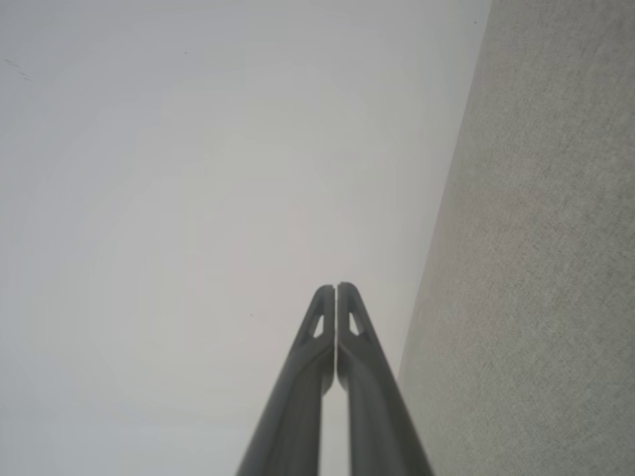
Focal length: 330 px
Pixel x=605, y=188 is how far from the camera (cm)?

Approx. 14.9cm.

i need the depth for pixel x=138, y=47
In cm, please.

Approx. 42.5cm.

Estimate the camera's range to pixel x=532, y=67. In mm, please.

Approx. 213mm.

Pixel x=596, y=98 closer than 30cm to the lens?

Yes.

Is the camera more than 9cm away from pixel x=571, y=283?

Yes.

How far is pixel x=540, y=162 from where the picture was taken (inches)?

Approx. 7.8in.

